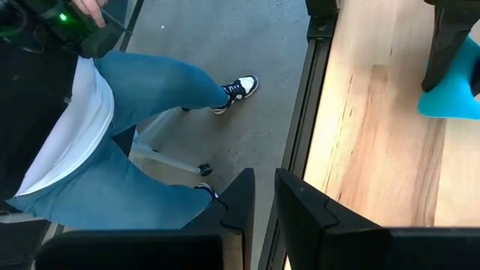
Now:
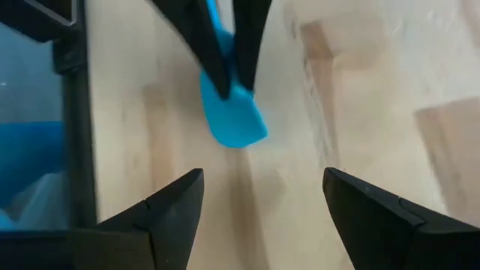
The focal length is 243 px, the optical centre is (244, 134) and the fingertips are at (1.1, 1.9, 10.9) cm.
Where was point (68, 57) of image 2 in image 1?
[321, 29]
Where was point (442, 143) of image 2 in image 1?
out of view
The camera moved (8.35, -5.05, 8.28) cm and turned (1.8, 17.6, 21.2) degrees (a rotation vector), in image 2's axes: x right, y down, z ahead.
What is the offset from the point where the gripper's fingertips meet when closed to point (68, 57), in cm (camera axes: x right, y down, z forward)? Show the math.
In image 1: (321, 29)
Lens distortion: small
Corrected for the turn = (321, 29) rotated by (-1.8, -17.6, -21.2) degrees = (205, 34)
Disparity in x = 205 − 68 = 137 px
Pixels from centre = 205 − 244 = -39 px
Depth = (focal length × move right − pixels from centre × move ahead) / disparity = (243 × 8.35 − (-39) × 8.28) / 137 = (2029.05 − (-322.92)) / 137 = 2351.97 / 137 = 17.2 cm
Right of the camera ≈ -12.6 cm
Down from the camera ≈ -5.6 cm
From the fingertips = (right, down, depth) − fingertips = (-12.6, -5.6, 17.2) − (1.1, 1.9, 10.9) = (-13.7, -7.5, 6.3) cm
Between the fingers? no
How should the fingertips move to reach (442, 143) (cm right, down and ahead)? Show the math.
In image 1: out of view, so can't triangulate
Depth ≈ 12.4 cm
Right of the camera ≈ 10.3 cm
Down from the camera ≈ 0.5 cm
From the fingertips = (right, down, depth) − fingertips = (10.3, 0.5, 12.4) − (1.1, 1.9, 10.9) = (9.2, -1.4, 1.5) cm
Between the fingers? no
